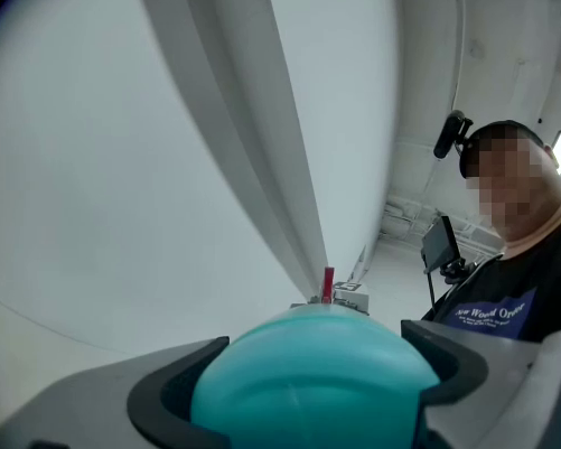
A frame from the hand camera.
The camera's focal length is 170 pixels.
Question: What's the depth of the point at (x=321, y=232) in this frame? I need it in metres.
Answer: 0.652 m

Question: Estimate depth: the point at (x=433, y=134). I need it in metres.
Answer: 1.165 m

Question: In this photo, does the point at (x=409, y=187) lie less than 1 m from the point the shot was taken from?
Answer: No

Question: hey which is further back, the point at (x=396, y=131) or the point at (x=448, y=204)
Answer: The point at (x=448, y=204)

Question: distance from camera to the point at (x=278, y=273)? I need it in metres.
Answer: 0.807 m

Question: Could you estimate how far the point at (x=171, y=165) is from the camera? I need it in metres.
Answer: 0.344 m

